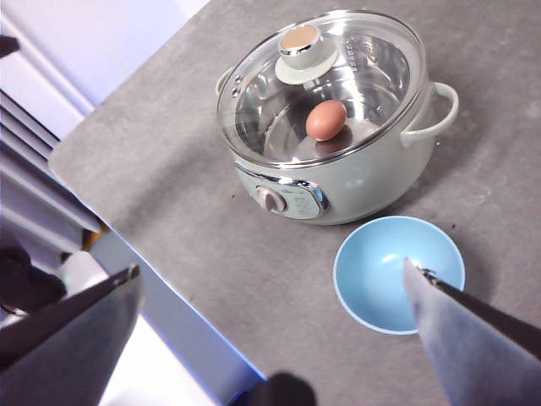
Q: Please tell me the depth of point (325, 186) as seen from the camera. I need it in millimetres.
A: 389 millimetres
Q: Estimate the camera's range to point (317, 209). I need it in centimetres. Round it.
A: 41 centimetres
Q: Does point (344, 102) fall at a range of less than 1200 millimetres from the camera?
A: yes
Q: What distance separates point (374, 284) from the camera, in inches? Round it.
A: 16 inches
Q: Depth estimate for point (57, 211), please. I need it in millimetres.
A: 1588 millimetres
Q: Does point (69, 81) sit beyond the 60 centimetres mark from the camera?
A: yes
